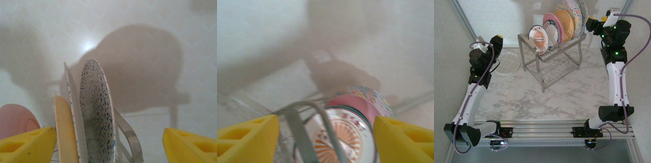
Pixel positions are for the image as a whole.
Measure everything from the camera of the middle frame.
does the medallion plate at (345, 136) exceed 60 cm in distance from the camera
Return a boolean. false
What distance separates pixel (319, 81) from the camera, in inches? approx. 22.5 in
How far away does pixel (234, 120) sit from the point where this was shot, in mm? approx. 517 mm
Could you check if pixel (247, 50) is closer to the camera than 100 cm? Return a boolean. true
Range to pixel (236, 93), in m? approx. 0.536 m
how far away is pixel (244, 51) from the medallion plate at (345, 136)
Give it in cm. approx. 39.7 cm
